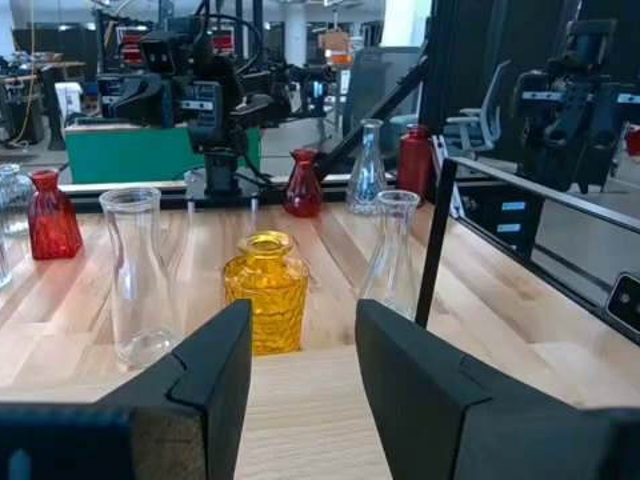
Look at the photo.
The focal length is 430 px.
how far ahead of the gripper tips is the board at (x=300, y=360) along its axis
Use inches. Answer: Around 6 inches
